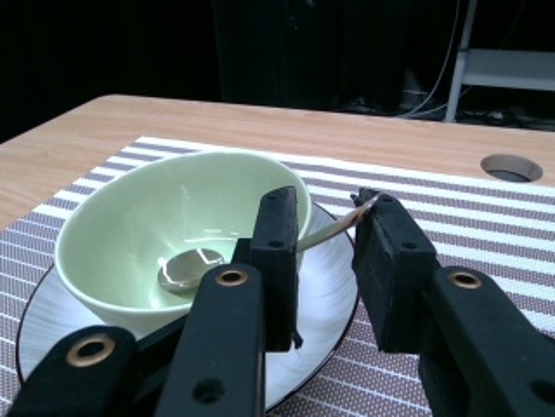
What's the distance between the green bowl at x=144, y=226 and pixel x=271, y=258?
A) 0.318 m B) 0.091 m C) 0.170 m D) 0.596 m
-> C) 0.170 m
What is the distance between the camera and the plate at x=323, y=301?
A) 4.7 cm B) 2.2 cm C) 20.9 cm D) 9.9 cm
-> C) 20.9 cm
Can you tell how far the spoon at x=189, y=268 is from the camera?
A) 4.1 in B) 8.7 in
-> B) 8.7 in
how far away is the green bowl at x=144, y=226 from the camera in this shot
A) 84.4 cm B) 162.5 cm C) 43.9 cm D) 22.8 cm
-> D) 22.8 cm
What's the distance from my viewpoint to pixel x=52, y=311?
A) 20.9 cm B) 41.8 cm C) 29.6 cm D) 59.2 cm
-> A) 20.9 cm
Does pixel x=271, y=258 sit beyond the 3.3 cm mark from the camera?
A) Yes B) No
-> A) Yes
